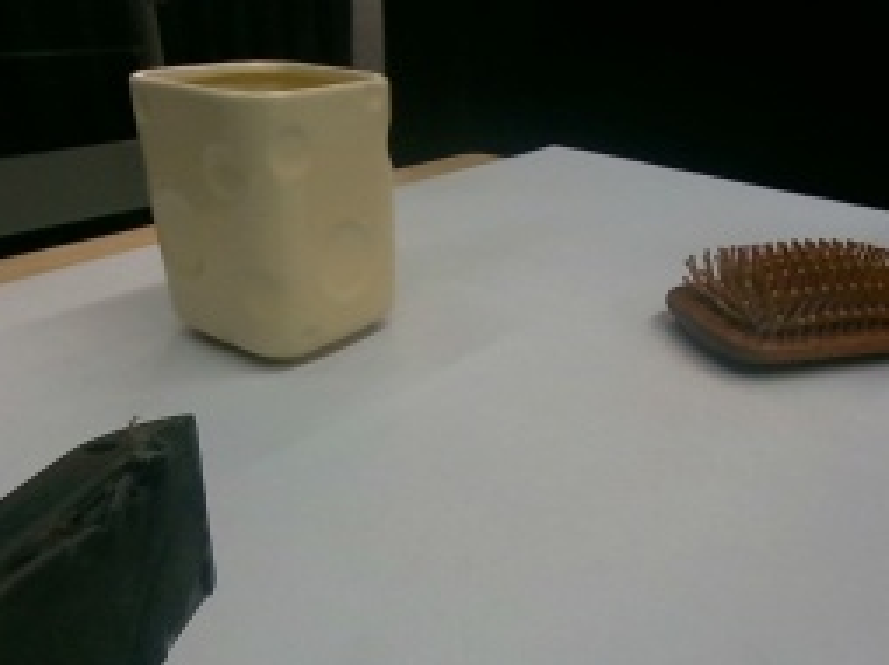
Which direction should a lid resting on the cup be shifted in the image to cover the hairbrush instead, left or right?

right

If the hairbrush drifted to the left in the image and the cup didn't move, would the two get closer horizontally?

yes

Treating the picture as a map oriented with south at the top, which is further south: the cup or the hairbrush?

the cup

